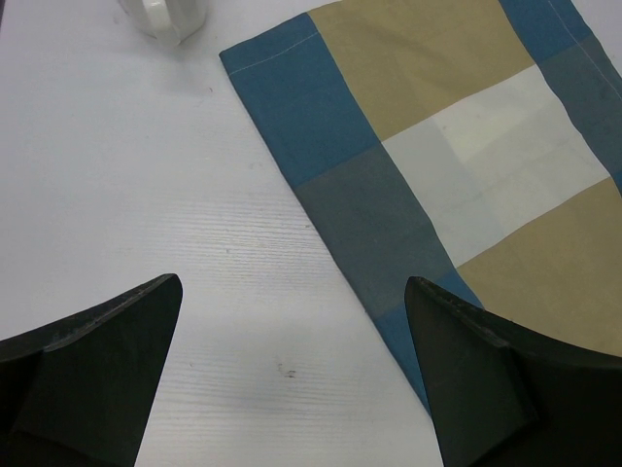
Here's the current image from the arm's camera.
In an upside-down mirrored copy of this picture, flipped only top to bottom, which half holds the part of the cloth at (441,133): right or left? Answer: right
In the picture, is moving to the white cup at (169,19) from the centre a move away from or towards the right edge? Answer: away from
